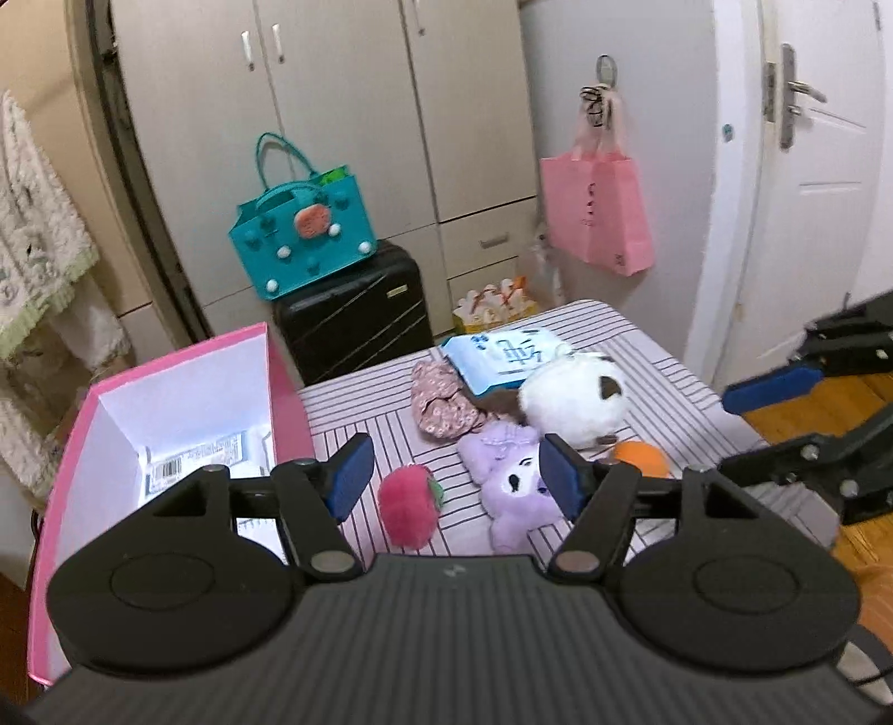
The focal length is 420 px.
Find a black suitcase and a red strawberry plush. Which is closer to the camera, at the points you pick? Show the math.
Black suitcase: at (357, 317), depth ≈ 94.2 cm
Red strawberry plush: at (411, 509), depth ≈ 26.0 cm
Depths: 26.0 < 94.2
Answer: red strawberry plush
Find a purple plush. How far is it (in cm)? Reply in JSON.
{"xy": [513, 485], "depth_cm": 27.2}
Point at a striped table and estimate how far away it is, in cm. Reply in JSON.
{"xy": [693, 402], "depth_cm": 34.9}
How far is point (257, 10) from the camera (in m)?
0.652
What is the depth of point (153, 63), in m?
0.605
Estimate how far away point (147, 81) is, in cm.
62.3
